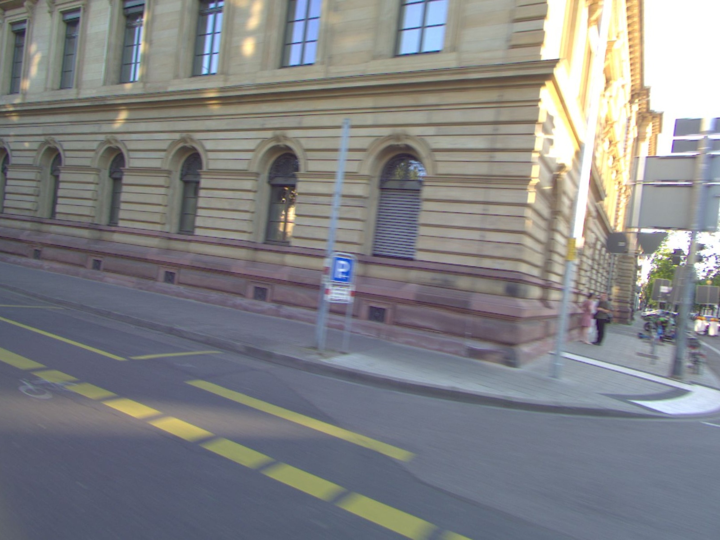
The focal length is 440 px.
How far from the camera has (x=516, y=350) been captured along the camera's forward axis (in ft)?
28.2

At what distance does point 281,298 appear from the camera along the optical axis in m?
11.3

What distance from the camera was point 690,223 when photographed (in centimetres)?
1059

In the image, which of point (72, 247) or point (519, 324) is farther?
point (72, 247)

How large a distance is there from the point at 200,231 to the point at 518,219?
8837 millimetres

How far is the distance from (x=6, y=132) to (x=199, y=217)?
11051 millimetres

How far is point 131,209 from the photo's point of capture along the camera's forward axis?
1455 centimetres

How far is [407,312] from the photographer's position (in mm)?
9666

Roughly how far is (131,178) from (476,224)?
1117 cm

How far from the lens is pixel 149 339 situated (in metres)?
8.02

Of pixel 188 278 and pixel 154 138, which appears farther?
pixel 154 138

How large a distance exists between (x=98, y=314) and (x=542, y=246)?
1004cm

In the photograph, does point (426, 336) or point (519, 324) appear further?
point (426, 336)

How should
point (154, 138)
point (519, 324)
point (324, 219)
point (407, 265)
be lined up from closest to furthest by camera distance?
point (519, 324)
point (407, 265)
point (324, 219)
point (154, 138)

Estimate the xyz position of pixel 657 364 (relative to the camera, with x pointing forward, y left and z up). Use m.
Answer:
(12.08, -8.41, -2.57)

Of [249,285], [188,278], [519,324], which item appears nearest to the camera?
[519,324]

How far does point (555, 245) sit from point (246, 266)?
822 centimetres

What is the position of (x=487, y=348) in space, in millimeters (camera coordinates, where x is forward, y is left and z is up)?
(8800, -2577, -1525)

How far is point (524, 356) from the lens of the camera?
8.79m

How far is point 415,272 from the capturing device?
9811 mm

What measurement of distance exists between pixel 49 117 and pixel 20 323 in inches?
479

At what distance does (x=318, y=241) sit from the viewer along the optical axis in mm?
11129

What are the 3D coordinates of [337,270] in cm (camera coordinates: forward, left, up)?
(768, 38, -1)
